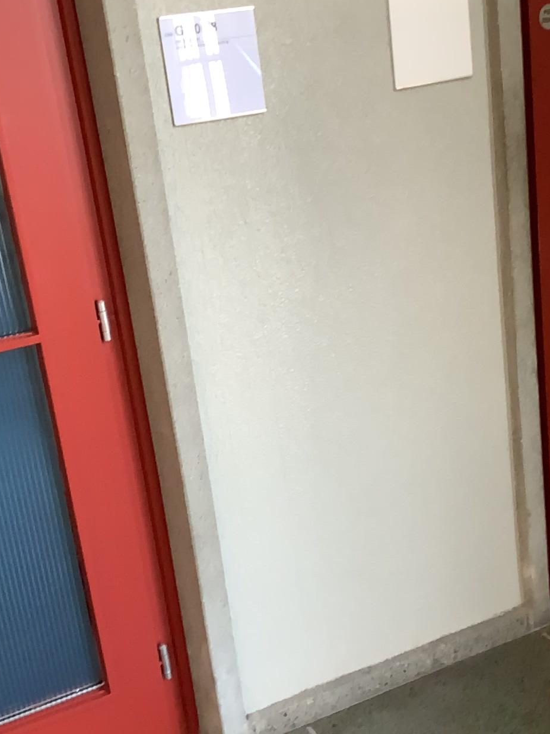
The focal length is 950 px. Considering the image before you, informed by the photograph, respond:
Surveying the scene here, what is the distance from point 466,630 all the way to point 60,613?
111 cm

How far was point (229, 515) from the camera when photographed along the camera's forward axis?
7.32ft

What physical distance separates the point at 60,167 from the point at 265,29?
526 mm

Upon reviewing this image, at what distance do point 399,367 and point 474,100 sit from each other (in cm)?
67

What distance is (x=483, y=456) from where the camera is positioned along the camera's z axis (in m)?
2.51

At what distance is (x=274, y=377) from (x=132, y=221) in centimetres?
50

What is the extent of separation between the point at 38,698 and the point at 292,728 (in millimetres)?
633

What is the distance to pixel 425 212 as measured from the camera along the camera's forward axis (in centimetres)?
227

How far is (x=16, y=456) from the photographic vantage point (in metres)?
2.04

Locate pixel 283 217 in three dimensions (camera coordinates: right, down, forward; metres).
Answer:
(0.02, -0.34, 2.11)

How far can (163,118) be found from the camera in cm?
194

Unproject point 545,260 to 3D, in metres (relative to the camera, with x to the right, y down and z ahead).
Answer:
(0.71, -0.28, 2.50)

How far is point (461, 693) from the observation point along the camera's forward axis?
2440 millimetres

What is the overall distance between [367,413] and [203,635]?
67cm

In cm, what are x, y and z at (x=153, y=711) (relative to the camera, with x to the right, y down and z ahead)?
(-30, 85, 234)

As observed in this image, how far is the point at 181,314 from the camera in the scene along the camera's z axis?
6.74 feet

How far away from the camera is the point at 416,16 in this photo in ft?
7.02

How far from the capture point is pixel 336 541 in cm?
238
